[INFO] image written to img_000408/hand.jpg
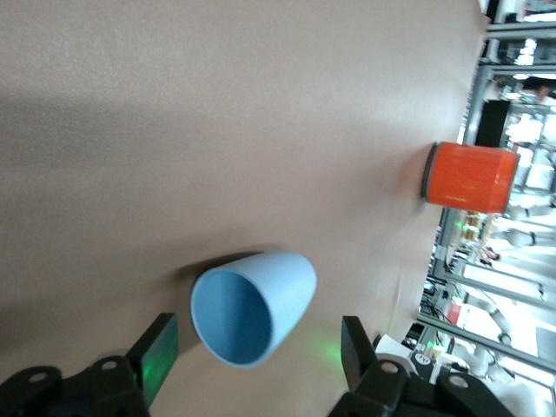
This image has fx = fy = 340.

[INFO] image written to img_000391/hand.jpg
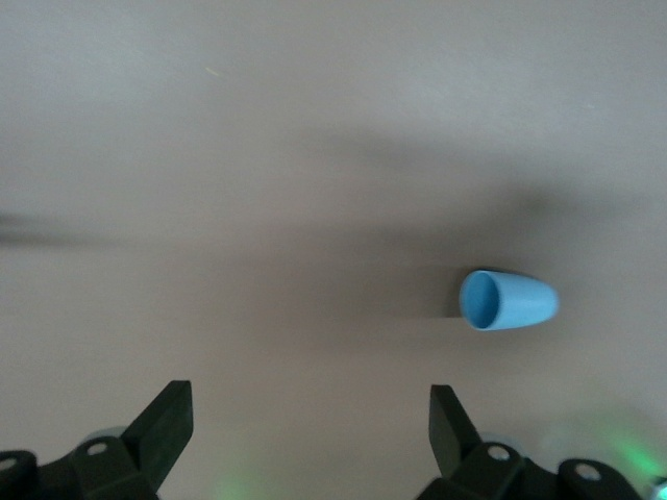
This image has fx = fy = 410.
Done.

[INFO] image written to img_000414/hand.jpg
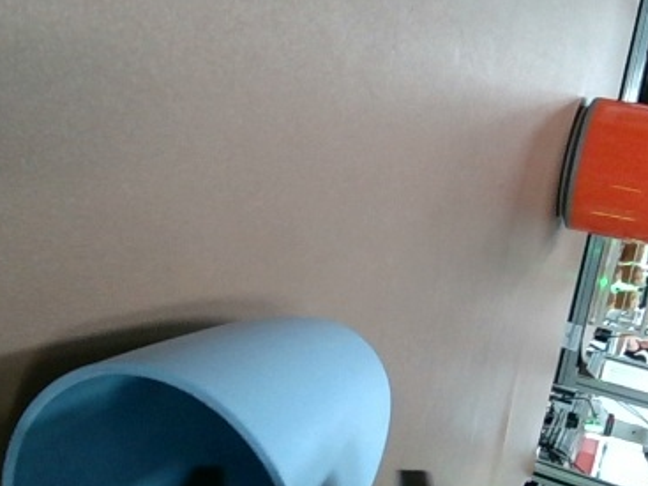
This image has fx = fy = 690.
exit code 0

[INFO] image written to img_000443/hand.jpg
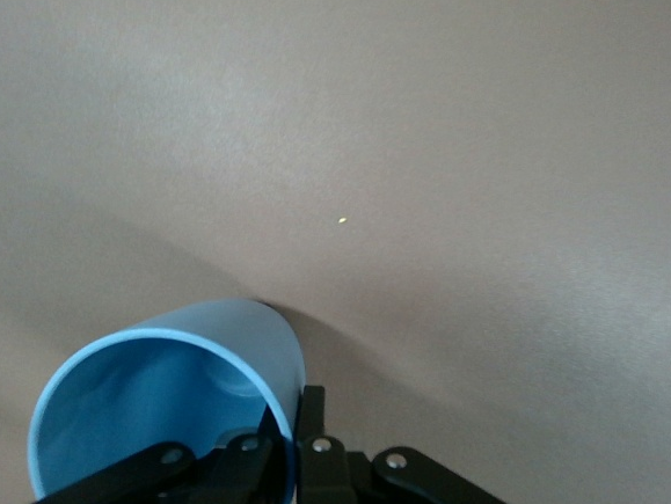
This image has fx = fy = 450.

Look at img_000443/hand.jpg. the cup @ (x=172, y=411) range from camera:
191 mm
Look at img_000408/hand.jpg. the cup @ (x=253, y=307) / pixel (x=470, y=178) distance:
758 mm
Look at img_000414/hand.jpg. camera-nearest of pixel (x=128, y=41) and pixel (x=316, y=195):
pixel (x=128, y=41)
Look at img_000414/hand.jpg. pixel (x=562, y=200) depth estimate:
876 mm
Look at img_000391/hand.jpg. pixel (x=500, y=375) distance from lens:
631 mm
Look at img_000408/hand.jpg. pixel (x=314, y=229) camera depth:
424 mm
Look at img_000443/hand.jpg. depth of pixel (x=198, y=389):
212 mm
